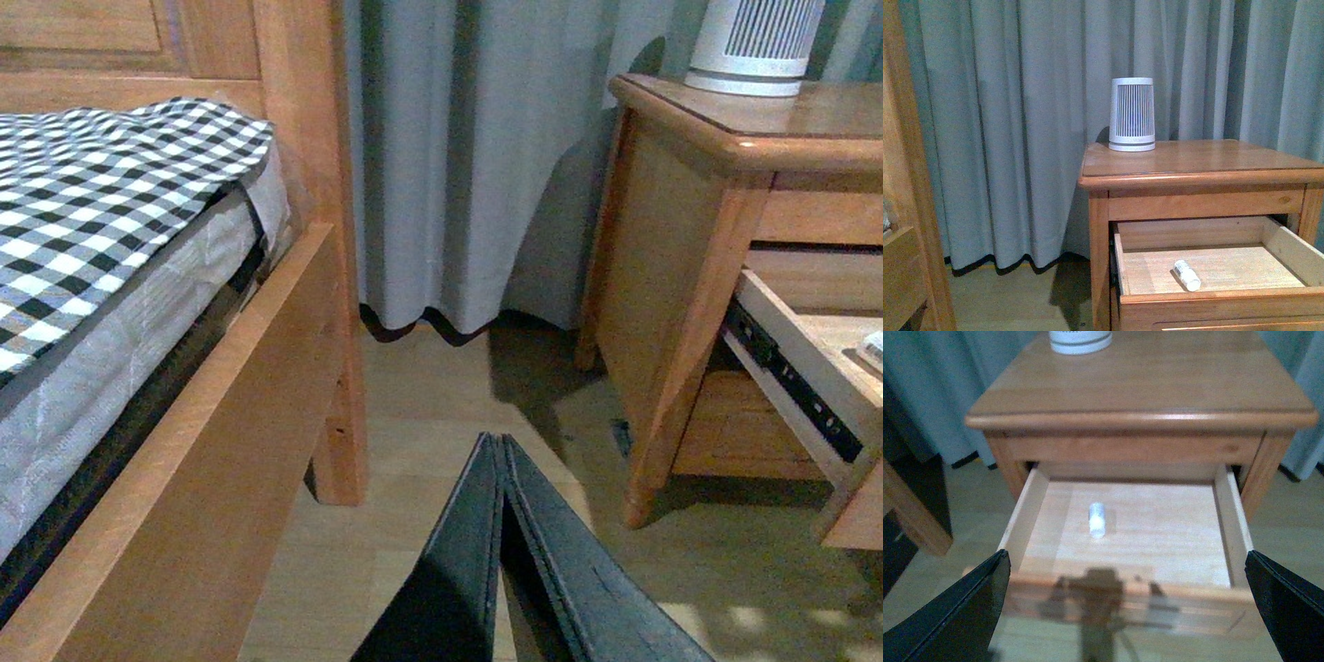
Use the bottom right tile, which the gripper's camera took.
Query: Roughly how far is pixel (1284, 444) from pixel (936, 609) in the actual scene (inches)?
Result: 17.3 in
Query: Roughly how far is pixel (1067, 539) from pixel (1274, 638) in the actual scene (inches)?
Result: 16.9 in
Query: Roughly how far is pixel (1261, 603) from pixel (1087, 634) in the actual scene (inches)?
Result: 24.3 in
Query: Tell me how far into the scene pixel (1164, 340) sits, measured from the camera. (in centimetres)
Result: 56.2 cm
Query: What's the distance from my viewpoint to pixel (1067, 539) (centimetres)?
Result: 49.6 cm
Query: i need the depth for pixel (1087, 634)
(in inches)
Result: 24.9 in
